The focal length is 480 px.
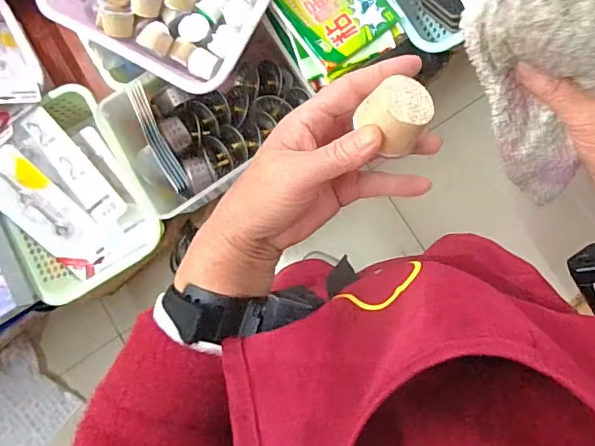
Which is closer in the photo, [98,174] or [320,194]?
[320,194]

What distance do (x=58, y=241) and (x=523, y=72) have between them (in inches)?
30.85

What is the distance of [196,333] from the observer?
1.003ft

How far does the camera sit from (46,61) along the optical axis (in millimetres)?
912

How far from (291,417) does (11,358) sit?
4.810 ft

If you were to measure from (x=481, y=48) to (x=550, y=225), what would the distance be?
1.036 meters

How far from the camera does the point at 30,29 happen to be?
0.880 meters

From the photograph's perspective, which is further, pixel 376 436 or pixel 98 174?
pixel 98 174

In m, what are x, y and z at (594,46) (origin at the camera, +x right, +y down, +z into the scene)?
(0.158, -0.094, 0.231)

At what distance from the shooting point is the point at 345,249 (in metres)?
1.309

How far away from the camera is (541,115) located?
0.291m

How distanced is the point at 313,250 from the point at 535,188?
3.176 feet

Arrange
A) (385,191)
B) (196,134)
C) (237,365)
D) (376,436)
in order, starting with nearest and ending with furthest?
1. (376,436)
2. (237,365)
3. (385,191)
4. (196,134)

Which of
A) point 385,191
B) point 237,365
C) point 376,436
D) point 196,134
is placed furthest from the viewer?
point 196,134

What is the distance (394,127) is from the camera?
0.882 ft

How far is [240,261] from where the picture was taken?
31.7cm

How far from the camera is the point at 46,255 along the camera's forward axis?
2.798ft

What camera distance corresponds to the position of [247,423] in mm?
225

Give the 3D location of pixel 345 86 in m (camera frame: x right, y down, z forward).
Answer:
(0.031, -0.084, 0.286)

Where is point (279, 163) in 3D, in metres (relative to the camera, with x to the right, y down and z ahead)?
(-0.008, -0.037, 0.284)

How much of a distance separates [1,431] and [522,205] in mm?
1517

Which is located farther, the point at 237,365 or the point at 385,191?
the point at 385,191

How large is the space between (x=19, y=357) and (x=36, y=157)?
863 mm
